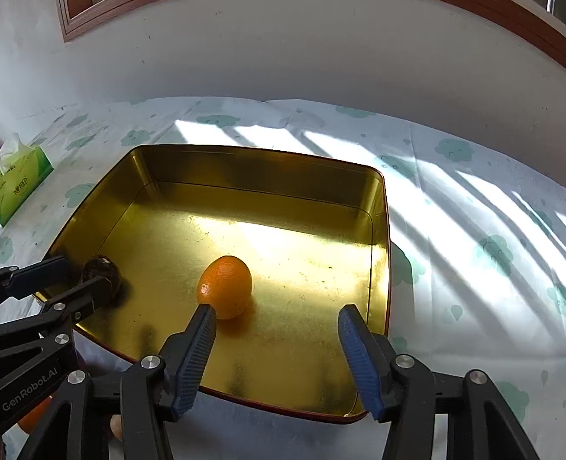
Prompt: Given 20 cm, is pixel (190, 183) nearer the camera than that?
Response: nope

Prompt: Given 10 cm, is pixel (371, 280) nearer the camera than that?
Response: nope

Prompt: Given 30 cm, is pixel (363, 293) nearer the camera than that?
Response: yep

Prompt: Given 10 cm, is pixel (273, 339) nearer the camera than that?
Response: nope

Prompt: Given 10 cm, is pixel (469, 202) nearer the camera than that?
Response: nope

Prompt: Given 40 cm, is pixel (315, 157) nearer the camera than that?
Response: yep

